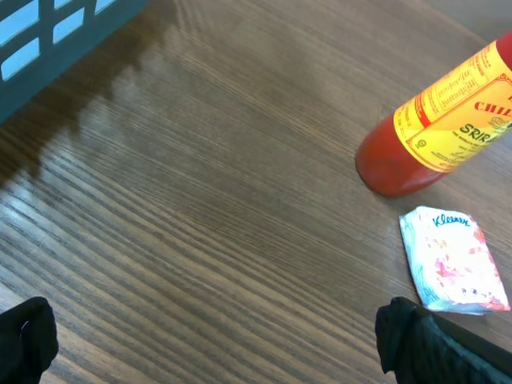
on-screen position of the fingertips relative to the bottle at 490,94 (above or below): Below.
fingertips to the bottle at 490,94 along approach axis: 13.2 centimetres.
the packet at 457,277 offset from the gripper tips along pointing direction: 11.5 centimetres.
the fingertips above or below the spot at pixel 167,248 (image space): Below.
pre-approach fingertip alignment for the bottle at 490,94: Right by 15.5 centimetres, then up by 3.6 centimetres.
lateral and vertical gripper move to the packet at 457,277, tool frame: Right by 16.1 centimetres, then down by 8.3 centimetres.
